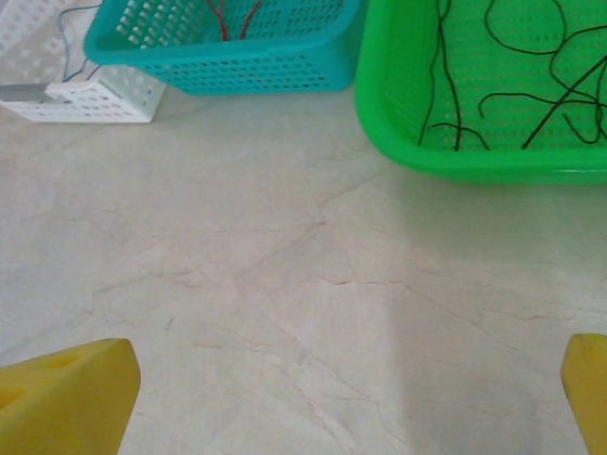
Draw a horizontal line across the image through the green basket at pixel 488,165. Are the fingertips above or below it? The fingertips appear below the green basket at pixel 488,165 in the image.
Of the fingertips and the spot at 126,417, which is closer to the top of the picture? The fingertips are nearer the top of the picture than the spot at 126,417.
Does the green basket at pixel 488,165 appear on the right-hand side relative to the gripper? yes
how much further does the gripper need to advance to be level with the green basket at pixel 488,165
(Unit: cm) Around 15.1 centimetres forward.
